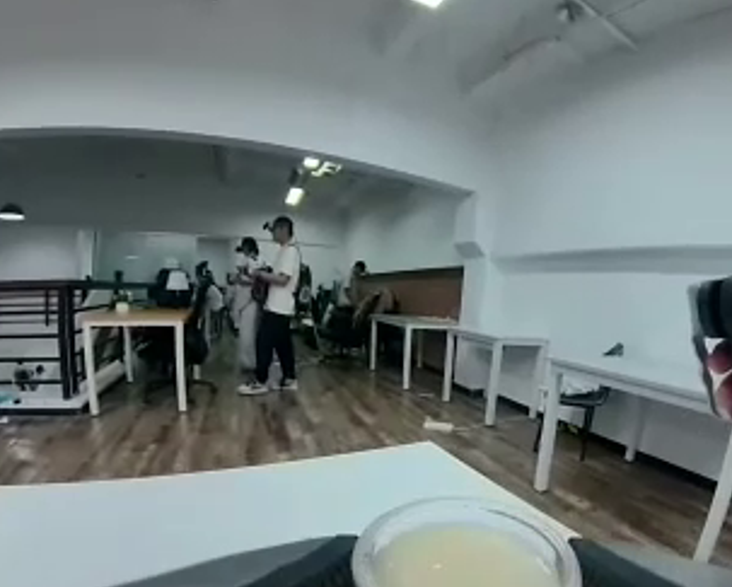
depth order the surface at 677,539 vs the surface at 457,44 - farther: The surface at 457,44.
the surface at 614,257 z distance from camera: 2.3 m.
the surface at 510,102 depth (from camera): 3.4 m.
nearer of the surface at 225,385 and the surface at 624,102: The surface at 624,102.
distance from camera to the surface at 496,317: 3.6 m.
